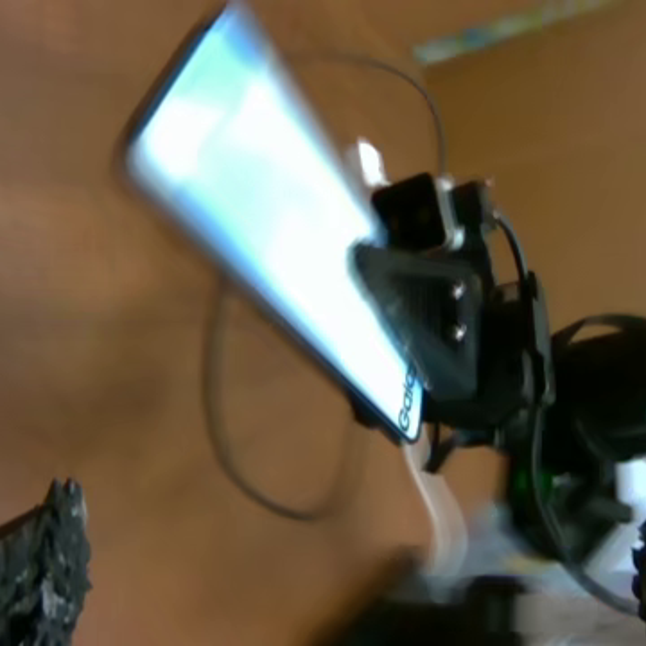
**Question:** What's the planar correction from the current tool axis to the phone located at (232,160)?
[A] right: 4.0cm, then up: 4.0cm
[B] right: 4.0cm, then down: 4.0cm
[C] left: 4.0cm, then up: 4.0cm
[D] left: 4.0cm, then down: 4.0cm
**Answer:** C

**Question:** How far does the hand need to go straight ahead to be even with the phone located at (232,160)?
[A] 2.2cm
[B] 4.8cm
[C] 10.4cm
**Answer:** C

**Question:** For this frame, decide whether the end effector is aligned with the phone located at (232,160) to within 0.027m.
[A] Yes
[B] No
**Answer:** B

